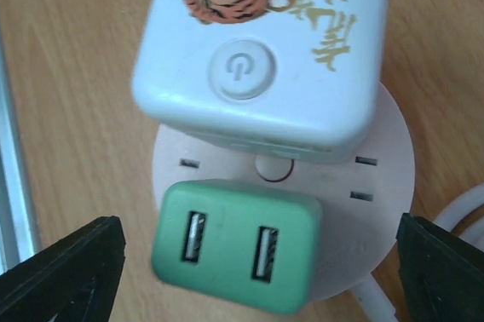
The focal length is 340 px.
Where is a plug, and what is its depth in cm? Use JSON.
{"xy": [238, 242], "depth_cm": 7.8}
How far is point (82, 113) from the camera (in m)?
0.18
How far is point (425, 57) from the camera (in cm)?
15.1
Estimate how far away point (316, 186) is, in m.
0.12
